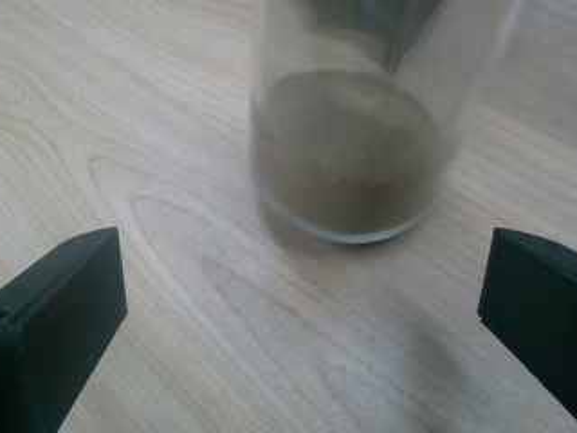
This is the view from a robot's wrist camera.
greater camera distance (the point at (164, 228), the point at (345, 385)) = point at (164, 228)
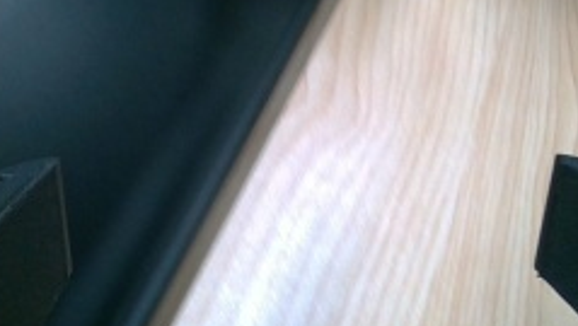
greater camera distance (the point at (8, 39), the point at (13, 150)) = point at (8, 39)
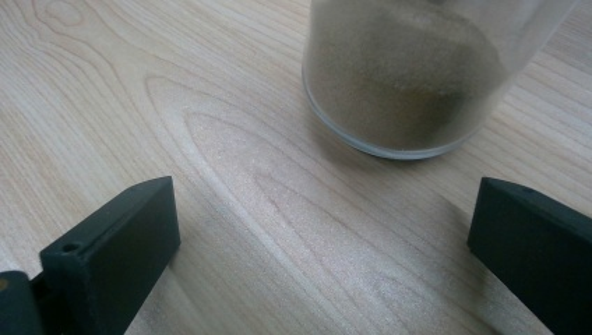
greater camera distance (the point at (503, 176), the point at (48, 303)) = point at (503, 176)
